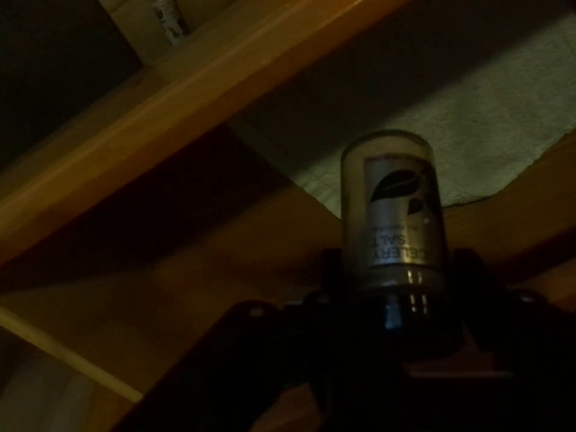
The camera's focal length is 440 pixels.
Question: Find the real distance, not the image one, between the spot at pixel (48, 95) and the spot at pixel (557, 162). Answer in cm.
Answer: 91.5cm

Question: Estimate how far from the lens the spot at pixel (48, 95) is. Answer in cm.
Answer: 91.4cm

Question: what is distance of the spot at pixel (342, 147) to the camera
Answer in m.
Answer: 0.342m

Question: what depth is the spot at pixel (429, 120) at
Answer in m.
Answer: 0.333m

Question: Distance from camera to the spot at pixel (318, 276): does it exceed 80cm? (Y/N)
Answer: N

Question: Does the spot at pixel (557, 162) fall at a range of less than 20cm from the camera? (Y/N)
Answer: N

